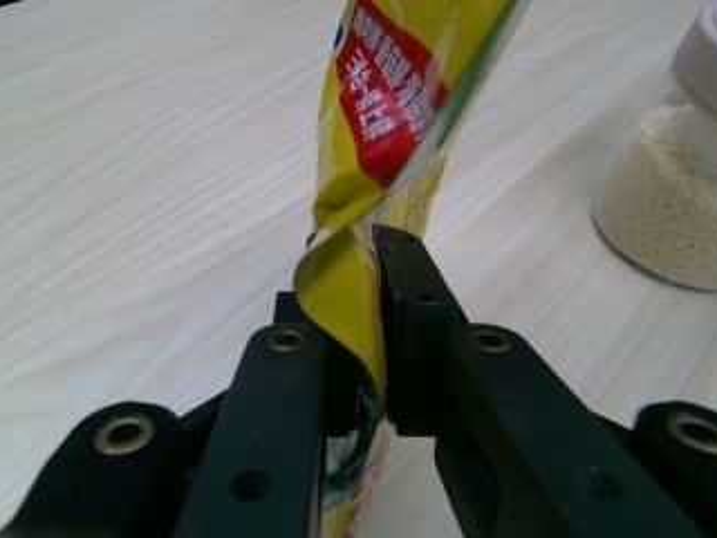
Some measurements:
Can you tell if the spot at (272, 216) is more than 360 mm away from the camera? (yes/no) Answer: no
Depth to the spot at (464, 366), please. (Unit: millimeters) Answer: roughly 72 mm
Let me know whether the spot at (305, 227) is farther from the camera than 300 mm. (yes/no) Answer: no
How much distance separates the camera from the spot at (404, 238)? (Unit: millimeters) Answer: roughly 114 mm
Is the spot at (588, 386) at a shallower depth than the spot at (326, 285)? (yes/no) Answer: no
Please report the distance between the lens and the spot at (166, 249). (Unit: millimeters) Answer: roughly 223 mm
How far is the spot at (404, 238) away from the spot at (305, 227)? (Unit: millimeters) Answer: roughly 129 mm
